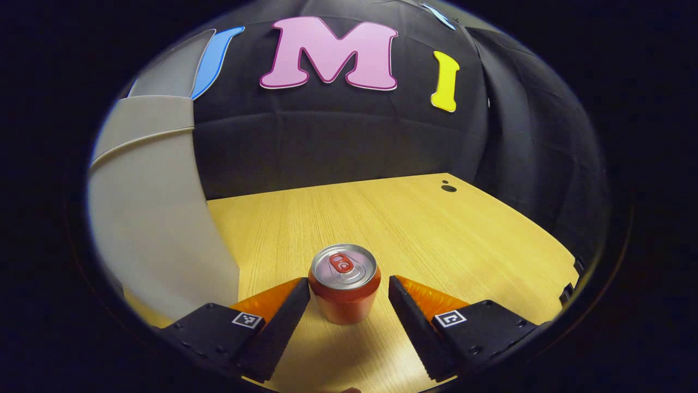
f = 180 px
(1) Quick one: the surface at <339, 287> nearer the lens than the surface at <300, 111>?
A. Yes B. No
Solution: A
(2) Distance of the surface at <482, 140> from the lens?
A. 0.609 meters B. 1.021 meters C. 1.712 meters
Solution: A
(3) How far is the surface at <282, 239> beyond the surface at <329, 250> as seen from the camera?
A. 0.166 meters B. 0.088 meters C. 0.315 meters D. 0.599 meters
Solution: A
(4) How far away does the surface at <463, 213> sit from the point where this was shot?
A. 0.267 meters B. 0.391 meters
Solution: B
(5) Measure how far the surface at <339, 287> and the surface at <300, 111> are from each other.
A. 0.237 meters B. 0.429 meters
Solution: B
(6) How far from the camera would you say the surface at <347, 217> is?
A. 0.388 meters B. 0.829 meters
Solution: A
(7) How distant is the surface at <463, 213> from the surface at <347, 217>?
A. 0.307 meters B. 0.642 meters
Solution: A
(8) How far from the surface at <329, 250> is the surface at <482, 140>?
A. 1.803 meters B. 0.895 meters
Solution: B
